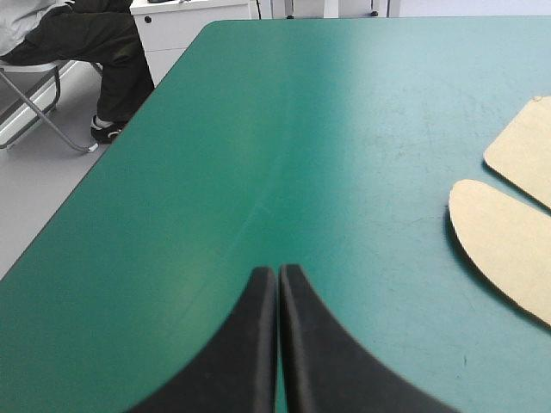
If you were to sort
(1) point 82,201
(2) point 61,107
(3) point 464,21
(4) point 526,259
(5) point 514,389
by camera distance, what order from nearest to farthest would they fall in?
(5) point 514,389, (4) point 526,259, (1) point 82,201, (3) point 464,21, (2) point 61,107

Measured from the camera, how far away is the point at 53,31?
150.8 centimetres

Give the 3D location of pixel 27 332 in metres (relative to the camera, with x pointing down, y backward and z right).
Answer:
(0.102, -0.298, -0.169)

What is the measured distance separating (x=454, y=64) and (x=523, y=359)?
39.5cm

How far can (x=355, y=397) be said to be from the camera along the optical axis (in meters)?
0.061

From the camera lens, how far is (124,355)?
0.279m

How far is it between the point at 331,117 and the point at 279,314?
0.395 meters

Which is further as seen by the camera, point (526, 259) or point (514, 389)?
point (526, 259)

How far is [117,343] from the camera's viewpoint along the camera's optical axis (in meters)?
0.286

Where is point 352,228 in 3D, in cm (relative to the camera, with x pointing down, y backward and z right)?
(3.5, -34.6, 6.5)

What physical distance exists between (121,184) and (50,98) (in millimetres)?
1971

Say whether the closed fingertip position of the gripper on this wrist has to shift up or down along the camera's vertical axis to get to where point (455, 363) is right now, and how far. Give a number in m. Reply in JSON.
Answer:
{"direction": "down", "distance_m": 0.075}

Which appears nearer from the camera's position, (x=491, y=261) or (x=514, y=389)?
(x=514, y=389)

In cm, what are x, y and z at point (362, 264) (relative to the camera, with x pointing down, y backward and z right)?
(5.9, -31.7, 6.7)

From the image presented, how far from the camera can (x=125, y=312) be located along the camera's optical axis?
0.304 m

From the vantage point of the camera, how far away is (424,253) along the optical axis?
32.0cm

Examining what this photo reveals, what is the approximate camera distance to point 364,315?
28.6cm

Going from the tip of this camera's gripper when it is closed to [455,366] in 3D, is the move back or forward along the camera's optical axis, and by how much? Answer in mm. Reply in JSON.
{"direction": "forward", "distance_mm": 135}

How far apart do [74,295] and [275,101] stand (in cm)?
30.6

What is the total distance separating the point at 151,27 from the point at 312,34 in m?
1.013

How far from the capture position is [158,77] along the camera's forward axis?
63.22 inches

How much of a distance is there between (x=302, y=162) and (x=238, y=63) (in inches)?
9.91

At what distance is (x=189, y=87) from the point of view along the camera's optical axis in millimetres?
559

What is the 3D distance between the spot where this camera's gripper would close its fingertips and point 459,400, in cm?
18.2

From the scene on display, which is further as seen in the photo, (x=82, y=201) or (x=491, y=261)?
(x=82, y=201)

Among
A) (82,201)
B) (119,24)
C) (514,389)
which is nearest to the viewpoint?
(514,389)

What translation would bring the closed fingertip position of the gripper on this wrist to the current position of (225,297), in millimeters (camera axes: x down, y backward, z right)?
(49, -186, -35)
